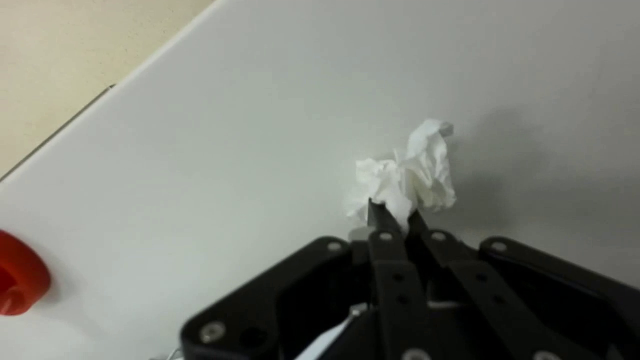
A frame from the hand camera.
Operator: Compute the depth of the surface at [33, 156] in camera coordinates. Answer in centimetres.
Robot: 22.0
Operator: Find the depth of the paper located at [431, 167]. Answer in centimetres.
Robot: 15.2
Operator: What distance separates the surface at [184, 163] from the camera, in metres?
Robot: 0.205
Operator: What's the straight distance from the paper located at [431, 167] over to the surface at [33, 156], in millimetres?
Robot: 229
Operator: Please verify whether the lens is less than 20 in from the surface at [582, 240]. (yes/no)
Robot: yes
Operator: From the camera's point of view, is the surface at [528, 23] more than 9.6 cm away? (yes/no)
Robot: yes
